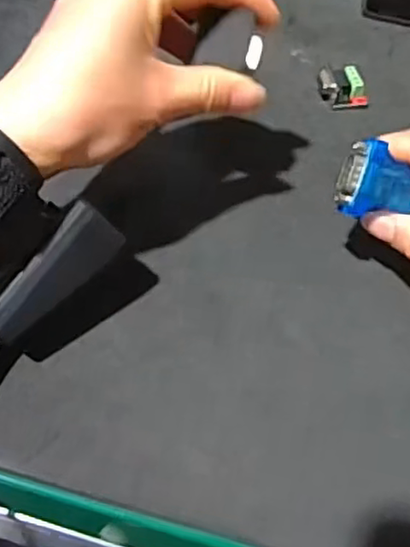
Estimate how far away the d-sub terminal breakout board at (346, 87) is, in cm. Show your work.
Endpoints: (317, 86), (366, 86)
True size ≈ 3.2 cm
Apparent size = 366 - 317 = 49 px
Focal length ≈ 630 px
Depth = focal length × true size / apparent size = 630 × 3.2 / 49 = 41.1 cm
